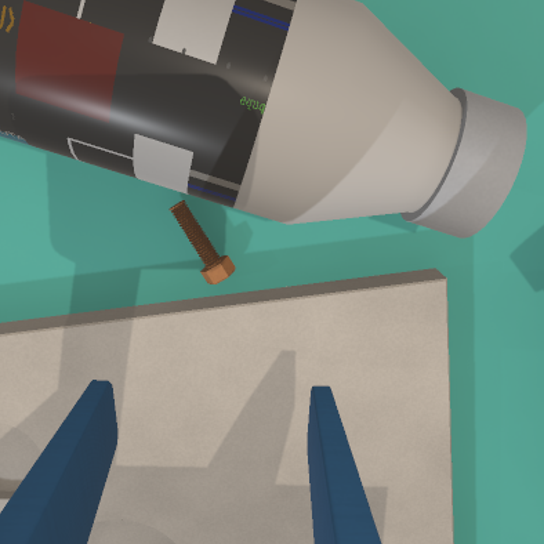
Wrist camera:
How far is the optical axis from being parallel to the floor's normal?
17°
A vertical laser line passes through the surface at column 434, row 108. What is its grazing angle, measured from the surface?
50°
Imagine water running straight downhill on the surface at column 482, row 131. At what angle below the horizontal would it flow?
29°
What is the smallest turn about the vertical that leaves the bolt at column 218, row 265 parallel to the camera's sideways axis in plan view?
60°
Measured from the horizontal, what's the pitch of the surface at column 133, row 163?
54°
